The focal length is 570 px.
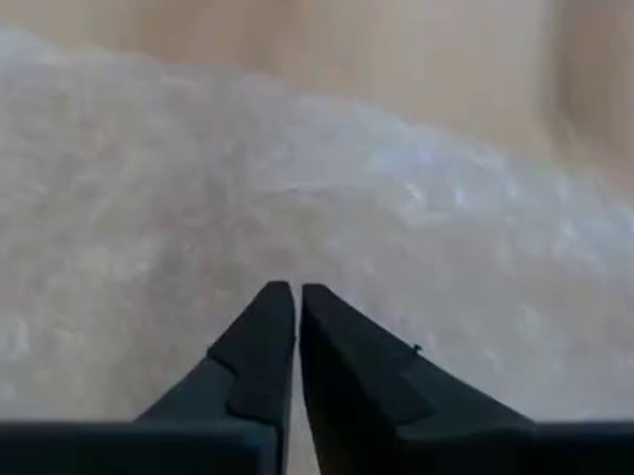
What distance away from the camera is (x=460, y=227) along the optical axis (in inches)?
5.61

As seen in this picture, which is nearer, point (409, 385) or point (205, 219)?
point (409, 385)

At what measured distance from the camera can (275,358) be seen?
7.3 cm

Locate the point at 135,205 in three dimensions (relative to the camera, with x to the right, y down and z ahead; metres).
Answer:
(-0.043, -0.008, 0.130)

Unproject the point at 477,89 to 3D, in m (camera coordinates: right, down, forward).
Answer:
(0.042, -0.039, 0.154)

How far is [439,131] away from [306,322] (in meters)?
0.078

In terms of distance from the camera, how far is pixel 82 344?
12.0 cm

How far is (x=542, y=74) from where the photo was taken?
0.521ft

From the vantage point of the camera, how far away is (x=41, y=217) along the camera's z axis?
0.126 metres

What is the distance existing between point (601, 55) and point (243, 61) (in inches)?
3.90

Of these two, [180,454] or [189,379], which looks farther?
[189,379]

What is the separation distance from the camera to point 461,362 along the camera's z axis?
133 mm

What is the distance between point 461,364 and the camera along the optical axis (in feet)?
0.437

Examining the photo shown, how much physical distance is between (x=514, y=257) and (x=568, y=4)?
7.9 centimetres

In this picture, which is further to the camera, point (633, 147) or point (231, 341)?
point (633, 147)

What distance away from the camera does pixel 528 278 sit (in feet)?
0.465

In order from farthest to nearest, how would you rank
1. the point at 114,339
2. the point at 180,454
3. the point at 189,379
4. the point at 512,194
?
the point at 512,194 > the point at 114,339 > the point at 189,379 > the point at 180,454

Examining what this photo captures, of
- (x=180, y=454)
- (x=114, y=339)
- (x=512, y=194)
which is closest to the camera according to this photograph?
(x=180, y=454)

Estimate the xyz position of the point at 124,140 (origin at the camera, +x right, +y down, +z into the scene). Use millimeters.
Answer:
(-48, -24, 134)

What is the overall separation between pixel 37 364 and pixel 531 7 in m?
0.159

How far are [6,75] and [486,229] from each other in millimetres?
126

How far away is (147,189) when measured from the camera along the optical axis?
13.2 centimetres

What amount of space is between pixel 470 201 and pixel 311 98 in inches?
1.87
